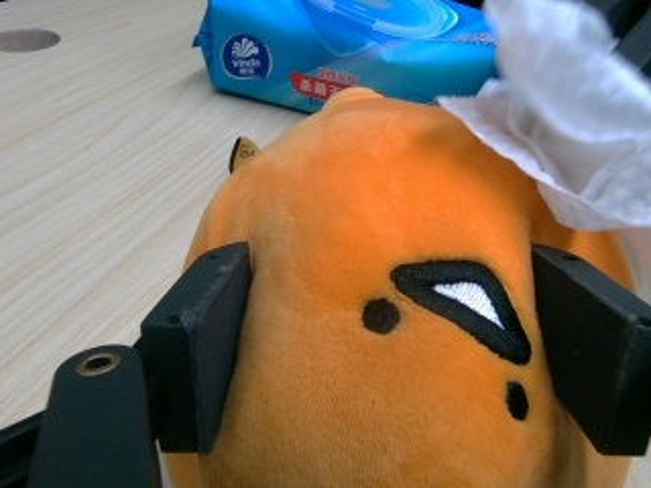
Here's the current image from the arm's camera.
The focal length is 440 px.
distance from camera to the toy located at x=363, y=234?
Around 0.081 m.
distance from camera to the spot at x=619, y=161?
Around 0.092 m.
distance from camera to the spot at x=194, y=129?
Around 0.277 m.
distance from camera to the spot at x=540, y=350?
Around 0.079 m.
distance from camera to the spot at x=552, y=234?
Around 0.094 m.
